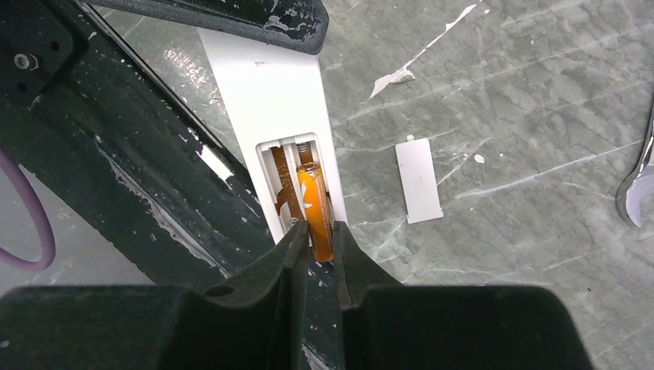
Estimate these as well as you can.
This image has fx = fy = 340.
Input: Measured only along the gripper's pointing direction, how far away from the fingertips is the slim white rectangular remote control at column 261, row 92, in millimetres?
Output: I'd say 15 millimetres.
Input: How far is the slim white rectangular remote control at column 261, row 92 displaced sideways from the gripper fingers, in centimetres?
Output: Something like 1.8 centimetres to the left.
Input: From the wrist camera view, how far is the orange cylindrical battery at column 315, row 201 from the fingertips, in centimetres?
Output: roughly 1.4 centimetres
